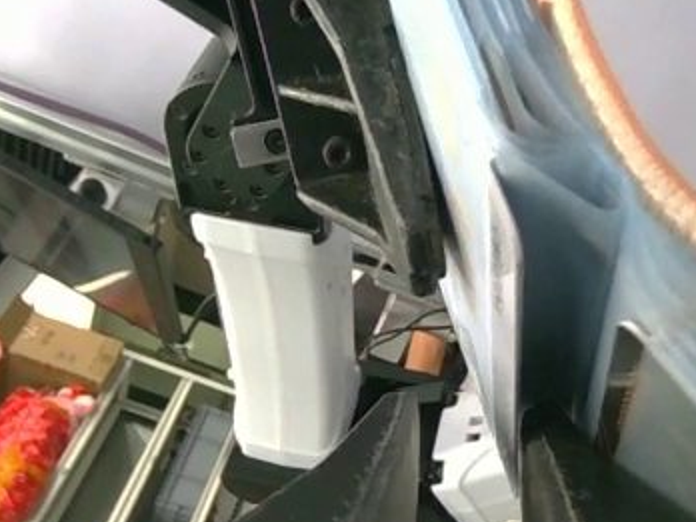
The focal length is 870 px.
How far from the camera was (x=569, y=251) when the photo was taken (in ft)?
0.30

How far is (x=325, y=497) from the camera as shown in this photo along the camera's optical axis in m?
0.10

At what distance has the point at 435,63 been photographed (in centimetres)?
10.6

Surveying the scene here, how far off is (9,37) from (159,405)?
374.3 cm

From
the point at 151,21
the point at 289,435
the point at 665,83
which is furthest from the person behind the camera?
the point at 151,21

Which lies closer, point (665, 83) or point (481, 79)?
point (481, 79)

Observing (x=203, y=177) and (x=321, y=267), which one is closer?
(x=203, y=177)

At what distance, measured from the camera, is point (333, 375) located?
0.42 meters

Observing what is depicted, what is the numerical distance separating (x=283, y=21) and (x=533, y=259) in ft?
0.35

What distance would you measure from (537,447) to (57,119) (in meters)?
0.69

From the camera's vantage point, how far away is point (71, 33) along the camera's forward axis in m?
0.70

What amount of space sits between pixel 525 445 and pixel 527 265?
3.2cm

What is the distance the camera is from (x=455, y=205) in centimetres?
11.6

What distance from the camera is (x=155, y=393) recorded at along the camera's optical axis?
430.8cm

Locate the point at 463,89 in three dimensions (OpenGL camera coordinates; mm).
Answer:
(12, 18, -92)

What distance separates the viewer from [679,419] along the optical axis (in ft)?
0.26

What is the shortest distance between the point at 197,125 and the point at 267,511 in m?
0.23

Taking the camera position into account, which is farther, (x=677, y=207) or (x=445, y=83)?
(x=445, y=83)

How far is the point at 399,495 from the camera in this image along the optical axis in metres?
0.11

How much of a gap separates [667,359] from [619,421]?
1.9 centimetres

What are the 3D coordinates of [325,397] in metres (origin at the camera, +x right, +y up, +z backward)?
(-0.010, -0.067, -0.428)

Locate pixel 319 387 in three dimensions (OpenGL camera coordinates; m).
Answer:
(-0.013, -0.061, -0.422)

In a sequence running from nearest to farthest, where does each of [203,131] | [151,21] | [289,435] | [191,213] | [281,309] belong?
[203,131]
[191,213]
[281,309]
[289,435]
[151,21]
